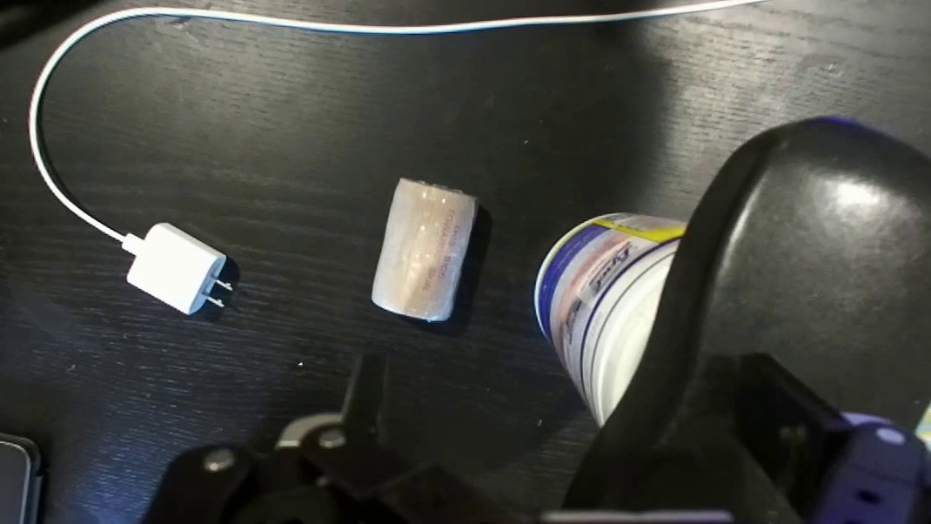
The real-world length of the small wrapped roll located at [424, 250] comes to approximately 77 mm.
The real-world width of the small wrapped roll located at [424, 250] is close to 49 mm.
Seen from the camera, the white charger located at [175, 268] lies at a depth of 397 mm.
